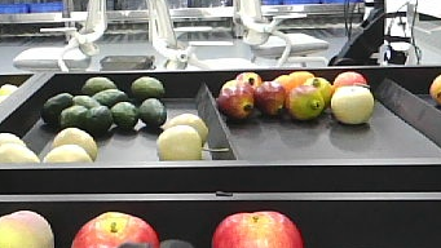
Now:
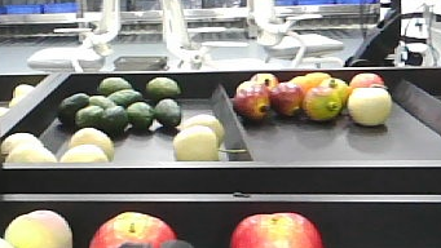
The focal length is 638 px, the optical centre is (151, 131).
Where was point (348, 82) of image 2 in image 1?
[331, 80]
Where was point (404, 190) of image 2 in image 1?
[384, 188]
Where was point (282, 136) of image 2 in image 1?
[265, 135]
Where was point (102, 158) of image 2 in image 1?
[85, 158]
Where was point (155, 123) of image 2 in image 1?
[140, 122]
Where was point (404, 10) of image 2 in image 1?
[387, 10]
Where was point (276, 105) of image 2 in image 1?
[259, 104]
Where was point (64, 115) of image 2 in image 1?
[47, 115]
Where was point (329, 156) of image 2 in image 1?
[311, 155]
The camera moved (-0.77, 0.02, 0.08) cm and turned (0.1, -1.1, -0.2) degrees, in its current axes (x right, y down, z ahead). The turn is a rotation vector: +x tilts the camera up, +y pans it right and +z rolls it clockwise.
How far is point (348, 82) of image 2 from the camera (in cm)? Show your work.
In image 1: (331, 80)
Lens distortion: small
Without the rotation = (331, 80) rotated by (-0.1, 1.1, 0.2) degrees = (344, 81)
Disparity in x = 344 − 348 = -4 px, too small to triangulate
Depth by eye ≈ 152.2 cm
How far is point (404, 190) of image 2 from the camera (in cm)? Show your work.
In image 1: (384, 188)
Lens distortion: small
Without the rotation = (384, 188) rotated by (-0.1, 1.1, 0.2) degrees = (398, 190)
Disparity in x = 398 − 404 = -6 px, too small to triangulate
Depth by eye ≈ 87.1 cm
